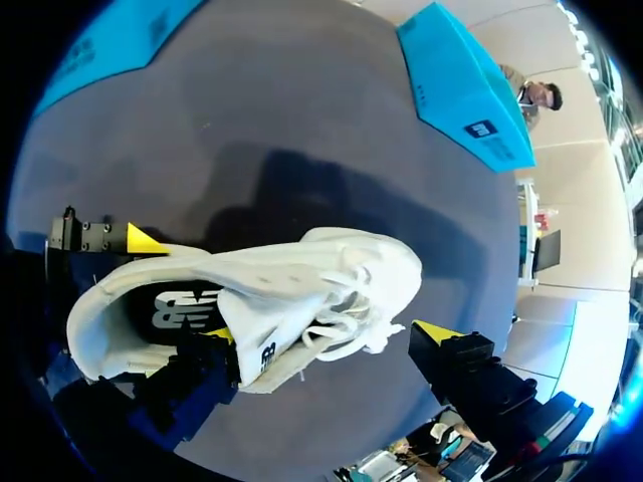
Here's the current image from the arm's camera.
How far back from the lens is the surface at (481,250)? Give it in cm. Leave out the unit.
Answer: 39.1
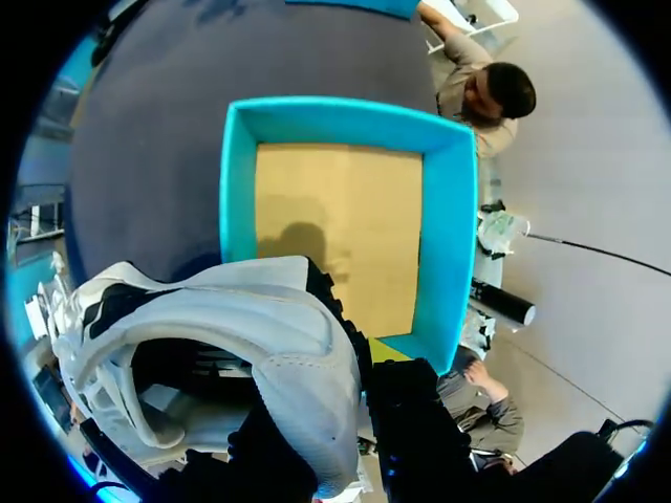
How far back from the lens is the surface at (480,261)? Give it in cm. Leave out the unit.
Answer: 139.7
